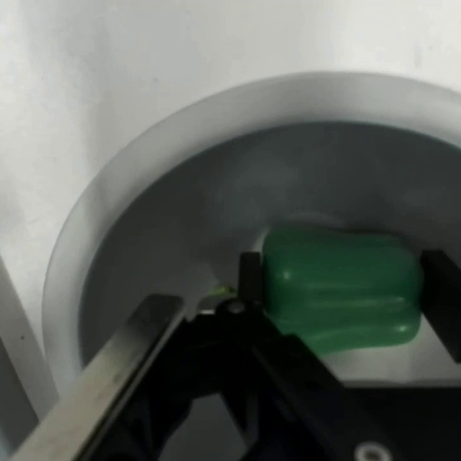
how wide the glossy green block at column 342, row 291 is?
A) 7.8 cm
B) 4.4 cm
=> B
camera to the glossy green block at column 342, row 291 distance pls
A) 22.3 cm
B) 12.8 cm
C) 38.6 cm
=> B
